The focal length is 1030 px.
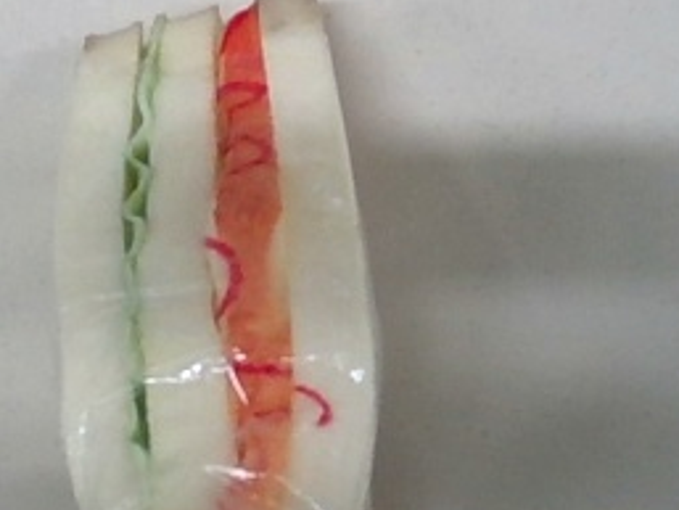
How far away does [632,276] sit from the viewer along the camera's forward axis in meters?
0.228

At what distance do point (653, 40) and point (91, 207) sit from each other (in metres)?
0.125

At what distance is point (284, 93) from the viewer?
168 mm

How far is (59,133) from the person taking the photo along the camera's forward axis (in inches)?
8.61

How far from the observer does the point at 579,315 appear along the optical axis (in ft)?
0.754

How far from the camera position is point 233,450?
0.431ft

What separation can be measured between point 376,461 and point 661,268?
77 millimetres

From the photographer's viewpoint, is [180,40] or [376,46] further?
[376,46]

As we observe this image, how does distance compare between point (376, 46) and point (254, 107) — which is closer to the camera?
point (254, 107)

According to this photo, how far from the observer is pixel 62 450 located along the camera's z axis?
0.237 m

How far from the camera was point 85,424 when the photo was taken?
0.444ft

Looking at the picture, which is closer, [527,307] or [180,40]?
[180,40]

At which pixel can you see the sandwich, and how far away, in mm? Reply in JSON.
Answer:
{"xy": [215, 368], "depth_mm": 136}

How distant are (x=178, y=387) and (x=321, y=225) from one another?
0.104 ft

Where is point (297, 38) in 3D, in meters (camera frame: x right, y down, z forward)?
(-0.007, -0.037, 0.179)

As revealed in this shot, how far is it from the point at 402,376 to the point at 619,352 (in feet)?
0.160

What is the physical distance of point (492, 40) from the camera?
215 millimetres

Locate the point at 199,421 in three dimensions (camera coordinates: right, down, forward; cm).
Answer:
(-1.8, 2.2, 13.3)
